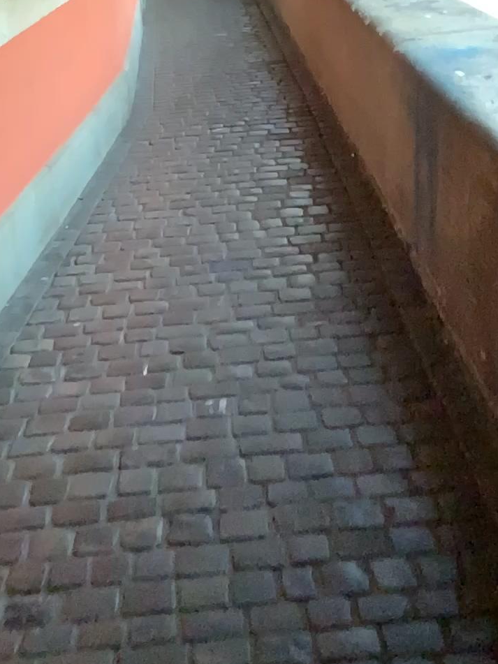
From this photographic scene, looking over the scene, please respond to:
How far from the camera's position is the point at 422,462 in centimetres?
245

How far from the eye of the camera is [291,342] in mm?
3033

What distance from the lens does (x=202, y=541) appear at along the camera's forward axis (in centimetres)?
225

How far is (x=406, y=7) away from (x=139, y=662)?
286cm

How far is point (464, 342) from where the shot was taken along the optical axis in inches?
110

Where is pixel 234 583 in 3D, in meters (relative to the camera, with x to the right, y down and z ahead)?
(-0.03, 0.46, 2.13)

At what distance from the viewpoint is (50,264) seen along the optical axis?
371 cm

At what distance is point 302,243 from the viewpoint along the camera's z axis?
369 centimetres

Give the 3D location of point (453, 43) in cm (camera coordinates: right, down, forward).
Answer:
(60, -84, 324)

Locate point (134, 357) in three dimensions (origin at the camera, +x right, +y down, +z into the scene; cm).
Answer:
(-31, 7, 303)

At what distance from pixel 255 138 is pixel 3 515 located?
276cm

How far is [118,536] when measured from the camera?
229 cm

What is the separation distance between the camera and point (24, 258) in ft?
12.1

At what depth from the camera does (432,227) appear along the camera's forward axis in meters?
3.06
